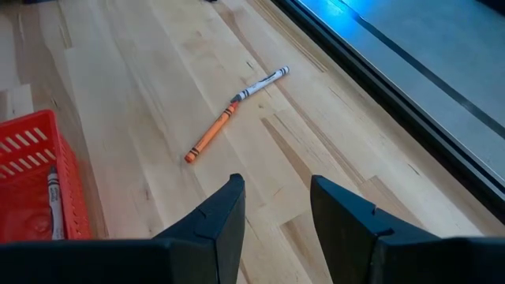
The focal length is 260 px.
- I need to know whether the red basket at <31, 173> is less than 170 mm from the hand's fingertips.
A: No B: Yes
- A: No
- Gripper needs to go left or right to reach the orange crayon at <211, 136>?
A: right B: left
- B: left
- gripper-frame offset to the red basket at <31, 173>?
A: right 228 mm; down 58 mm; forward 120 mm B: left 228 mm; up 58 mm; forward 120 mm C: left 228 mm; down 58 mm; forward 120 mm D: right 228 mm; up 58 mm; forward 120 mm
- C: left 228 mm; down 58 mm; forward 120 mm
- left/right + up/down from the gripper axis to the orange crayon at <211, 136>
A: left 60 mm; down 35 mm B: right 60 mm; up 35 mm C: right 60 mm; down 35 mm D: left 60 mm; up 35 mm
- A: left 60 mm; down 35 mm
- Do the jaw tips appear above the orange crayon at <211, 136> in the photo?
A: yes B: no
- B: no
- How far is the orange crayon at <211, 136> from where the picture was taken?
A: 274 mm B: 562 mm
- A: 274 mm
